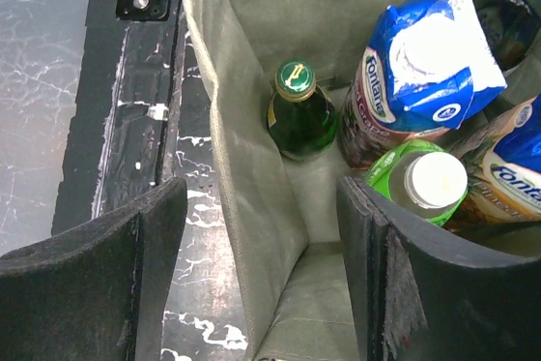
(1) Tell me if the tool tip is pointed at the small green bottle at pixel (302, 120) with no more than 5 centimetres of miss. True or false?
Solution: false
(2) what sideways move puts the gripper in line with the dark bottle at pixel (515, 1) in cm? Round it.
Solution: right: 15 centimetres
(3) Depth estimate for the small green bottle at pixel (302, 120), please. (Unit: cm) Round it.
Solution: 31 centimetres
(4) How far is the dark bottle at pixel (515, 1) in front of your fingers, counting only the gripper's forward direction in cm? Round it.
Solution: 13 centimetres
